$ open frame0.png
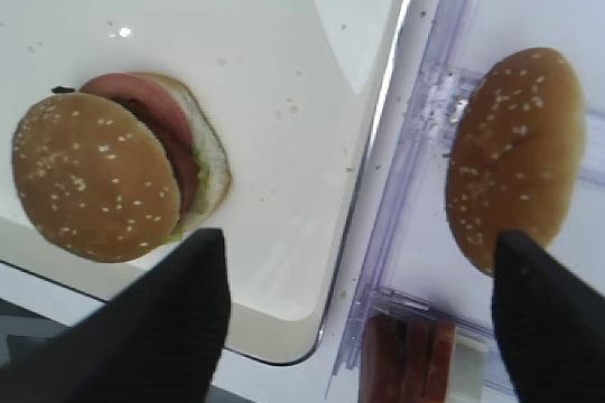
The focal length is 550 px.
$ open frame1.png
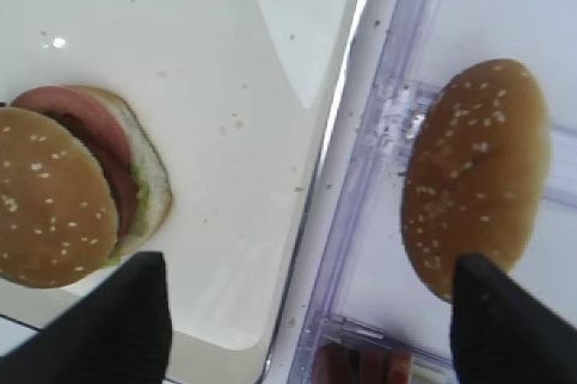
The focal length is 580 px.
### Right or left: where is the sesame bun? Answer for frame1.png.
right

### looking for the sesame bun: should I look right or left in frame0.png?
right

